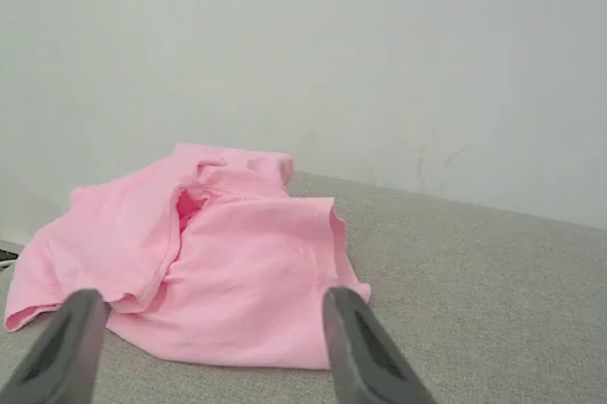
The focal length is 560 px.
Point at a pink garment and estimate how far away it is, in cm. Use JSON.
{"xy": [209, 253], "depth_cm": 34.5}
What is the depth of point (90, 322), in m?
0.094
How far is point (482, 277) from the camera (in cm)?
38.8
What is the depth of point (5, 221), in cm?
104.8
